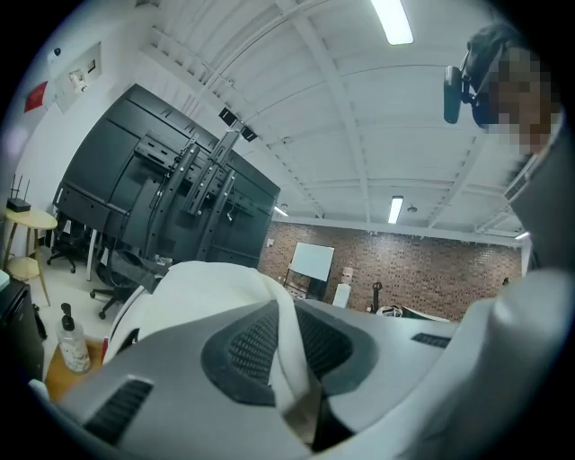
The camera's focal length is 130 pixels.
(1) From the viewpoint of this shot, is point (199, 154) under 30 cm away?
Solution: nope
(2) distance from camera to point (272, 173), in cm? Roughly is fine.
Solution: 330 cm
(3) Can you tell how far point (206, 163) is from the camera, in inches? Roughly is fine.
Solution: 22 in
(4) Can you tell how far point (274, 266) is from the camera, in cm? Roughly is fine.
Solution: 530 cm
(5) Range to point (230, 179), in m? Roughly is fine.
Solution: 0.62 m
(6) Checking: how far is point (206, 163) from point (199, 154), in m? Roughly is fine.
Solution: 0.06 m
